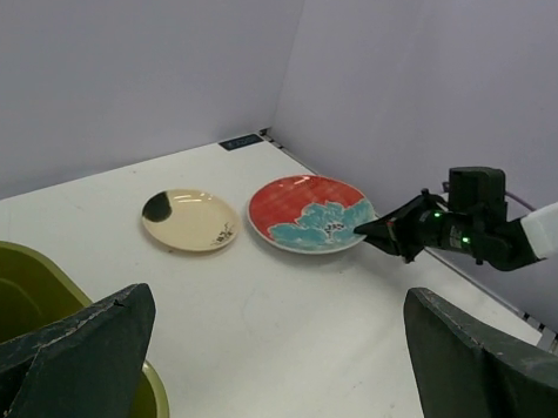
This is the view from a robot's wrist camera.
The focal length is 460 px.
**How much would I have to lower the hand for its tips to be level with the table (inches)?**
Approximately 14.8 inches.

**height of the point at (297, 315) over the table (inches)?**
Approximately 0.0 inches.

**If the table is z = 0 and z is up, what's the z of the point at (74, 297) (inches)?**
Approximately 6.5 inches.

